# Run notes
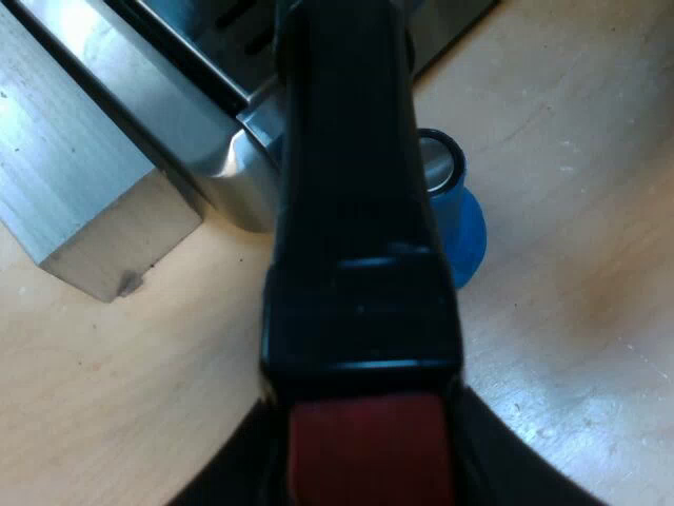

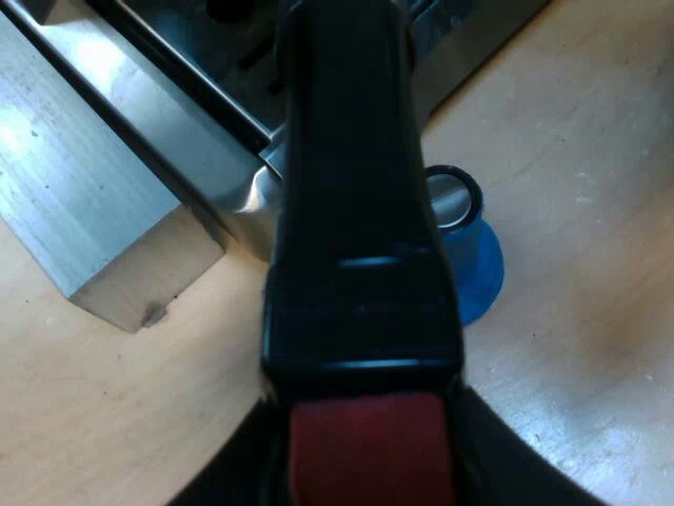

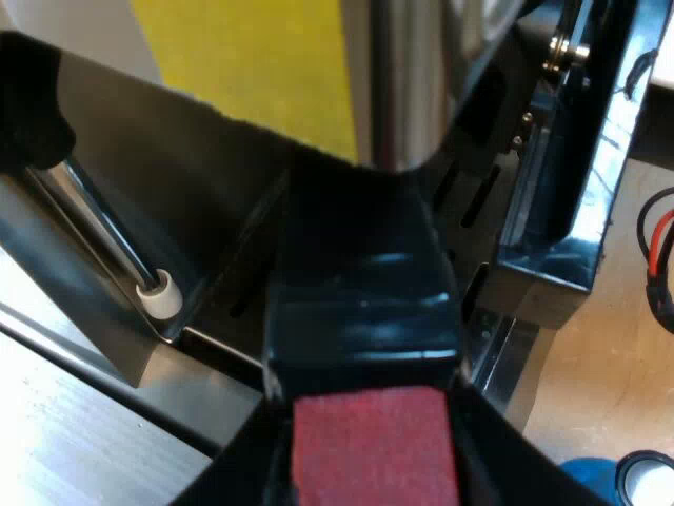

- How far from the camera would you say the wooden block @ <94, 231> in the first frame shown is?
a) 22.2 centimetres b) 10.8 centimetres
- a
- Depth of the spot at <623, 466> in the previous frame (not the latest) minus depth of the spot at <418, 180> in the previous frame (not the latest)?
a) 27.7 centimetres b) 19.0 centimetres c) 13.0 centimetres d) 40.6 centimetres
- c
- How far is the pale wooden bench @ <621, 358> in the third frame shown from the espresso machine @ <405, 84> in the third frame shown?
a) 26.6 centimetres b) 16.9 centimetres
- a
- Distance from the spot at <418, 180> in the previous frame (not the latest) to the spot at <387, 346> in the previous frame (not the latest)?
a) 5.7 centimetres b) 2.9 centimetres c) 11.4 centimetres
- b
